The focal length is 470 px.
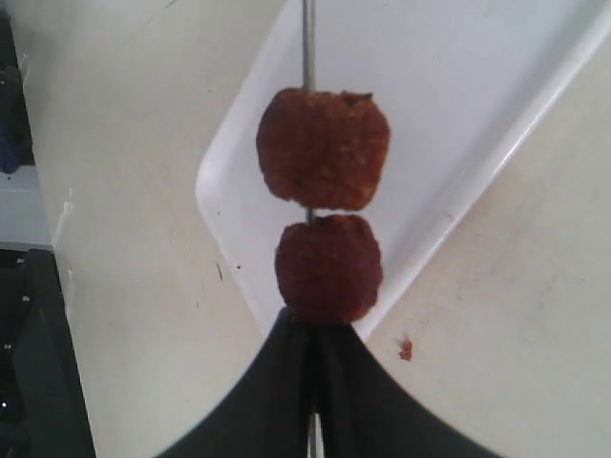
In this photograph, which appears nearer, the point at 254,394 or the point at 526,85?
the point at 254,394

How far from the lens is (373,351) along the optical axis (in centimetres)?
21.3

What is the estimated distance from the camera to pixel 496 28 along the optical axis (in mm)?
197

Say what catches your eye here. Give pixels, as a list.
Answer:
- skewer [308, 42]

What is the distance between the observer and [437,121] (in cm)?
20.9

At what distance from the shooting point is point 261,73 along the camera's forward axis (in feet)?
1.025

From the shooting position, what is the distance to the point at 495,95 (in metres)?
0.192

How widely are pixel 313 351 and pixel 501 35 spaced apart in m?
0.159

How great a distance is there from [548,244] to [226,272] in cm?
19.9

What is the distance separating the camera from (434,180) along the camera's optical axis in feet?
0.671

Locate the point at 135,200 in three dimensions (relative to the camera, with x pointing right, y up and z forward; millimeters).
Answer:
(-157, 9, 439)

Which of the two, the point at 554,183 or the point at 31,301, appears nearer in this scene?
the point at 554,183

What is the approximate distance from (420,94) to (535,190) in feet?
0.233

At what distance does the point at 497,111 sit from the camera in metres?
0.190

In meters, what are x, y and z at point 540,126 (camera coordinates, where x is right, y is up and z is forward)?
(0.088, 0.031, 0.177)

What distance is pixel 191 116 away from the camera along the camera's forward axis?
388 millimetres

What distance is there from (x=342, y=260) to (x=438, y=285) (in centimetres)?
11.1

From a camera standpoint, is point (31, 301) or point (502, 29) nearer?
point (502, 29)
